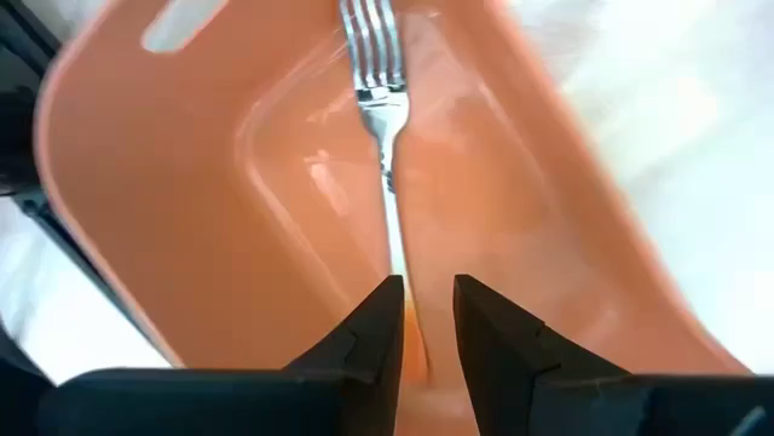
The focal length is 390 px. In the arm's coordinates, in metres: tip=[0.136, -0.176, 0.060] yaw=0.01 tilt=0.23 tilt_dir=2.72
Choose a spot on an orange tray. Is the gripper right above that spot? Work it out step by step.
Orange tray: at (208, 161)
Going straight down, the gripper lands at: (446, 226)
Error right in the picture ~ -0.105 m
Error up in the picture ~ 0.030 m
Picture right, in the arm's axes = (cos(yaw), sin(yaw)) = (cos(0.01), sin(0.01)) = (1.000, 0.010)
Picture up, in the arm's axes = (-sin(yaw), cos(yaw)) = (-0.010, 1.000)
Move = error right * picture right + error up * picture up = -0.105 * (1.000, 0.010) + 0.030 * (-0.010, 1.000) = (-0.105, 0.029) m
Goal = tip + move = (0.136, -0.176) + (-0.105, 0.029) = (0.031, -0.147) m
Length of the move = sqrt((-0.105)**2 + 0.029**2) = 0.109 m
Lined up (within 0.02 m)? 0.109 >= 0.02, so no
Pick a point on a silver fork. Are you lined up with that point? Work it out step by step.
Silver fork: at (371, 32)
Going straight down, the gripper lands at: (446, 226)
Error right in the picture ~ -0.031 m
Error up in the picture ~ 0.081 m
Picture right, in the arm's axes = (cos(yaw), sin(yaw)) = (cos(0.01), sin(0.01)) = (1.000, 0.010)
Picture up, in the arm's axes = (-sin(yaw), cos(yaw)) = (-0.010, 1.000)
Move = error right * picture right + error up * picture up = -0.031 * (1.000, 0.010) + 0.081 * (-0.010, 1.000) = (-0.032, 0.081) m
Goal = tip + move = (0.136, -0.176) + (-0.032, 0.081) = (0.104, -0.095) m
Length of the move = sqrt((-0.032)**2 + 0.081**2) = 0.087 m
Lined up (within 0.02 m)? 0.087 >= 0.02, so no
